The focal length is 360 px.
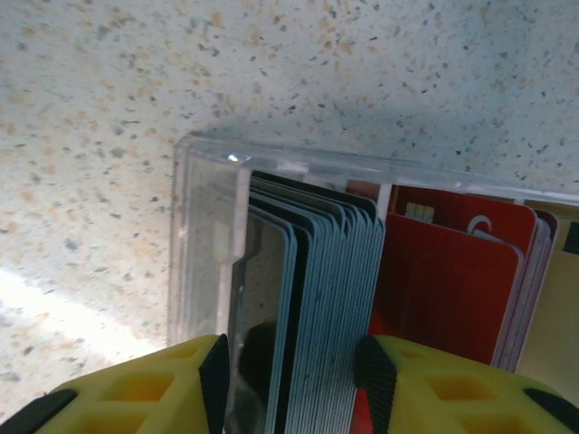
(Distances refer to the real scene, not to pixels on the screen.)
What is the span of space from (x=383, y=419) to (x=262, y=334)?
0.106ft

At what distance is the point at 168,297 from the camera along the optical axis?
131mm

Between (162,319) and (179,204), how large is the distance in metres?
0.04

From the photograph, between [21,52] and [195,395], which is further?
[21,52]

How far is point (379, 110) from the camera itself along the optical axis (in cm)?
13.1

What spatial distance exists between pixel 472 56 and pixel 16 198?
0.550 ft

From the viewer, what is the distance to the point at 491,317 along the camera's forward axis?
9.0 cm

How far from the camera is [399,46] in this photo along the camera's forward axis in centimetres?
12.7

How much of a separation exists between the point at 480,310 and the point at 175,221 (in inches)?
3.88

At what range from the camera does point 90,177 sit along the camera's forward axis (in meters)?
0.12

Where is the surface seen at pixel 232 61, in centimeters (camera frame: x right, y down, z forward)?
(-1.9, -5.2, 11.6)

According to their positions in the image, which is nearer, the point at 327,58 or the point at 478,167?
the point at 327,58

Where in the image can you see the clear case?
(204, 244)

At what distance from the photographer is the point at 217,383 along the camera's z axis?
0.08 meters

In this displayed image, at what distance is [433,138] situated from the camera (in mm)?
139

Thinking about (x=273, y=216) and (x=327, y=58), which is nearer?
(x=273, y=216)

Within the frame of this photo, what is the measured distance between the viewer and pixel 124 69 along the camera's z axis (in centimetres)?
10.9

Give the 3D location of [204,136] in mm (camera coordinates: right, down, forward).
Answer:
(-29, -28, 120)
